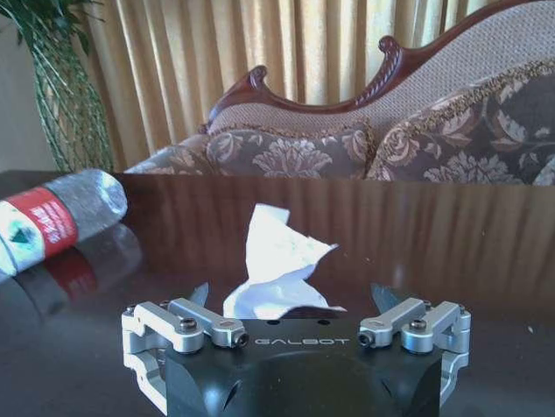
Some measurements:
Need depth of point [214, 101] from the camera. In m, please. Return JSON.
Answer: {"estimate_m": 2.26}
Depth of point [143, 144] minus depth of point [305, 116] in m? Return JSON.
Answer: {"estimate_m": 0.97}
Which of point [395, 143] and the bottle at pixel [54, 221] is the camera farther from? Return JSON.
Answer: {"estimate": "point [395, 143]"}
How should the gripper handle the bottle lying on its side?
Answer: It should close gently around the body of the bottle so that the bottle is neither crushed nor sent rolling.
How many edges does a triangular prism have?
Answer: Nine edges
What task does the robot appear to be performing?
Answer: Clearing litter from a table
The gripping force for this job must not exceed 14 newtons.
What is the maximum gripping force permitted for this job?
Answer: The maximum permitted gripping force is 14 newtons.
am i right that point [160, 38] is further from camera than point [386, 164]
Return JSON.
Answer: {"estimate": true}
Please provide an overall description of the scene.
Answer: A gripper is positioned over a dark, glossy table that holds a crumpled piece of white paper and a clear plastic bottle with a red label lying on its side. Behind the table is a sofa with a carved wooden frame and floral cushions. Gold-toned curtains hang in the background, and a green plant stands at the left.
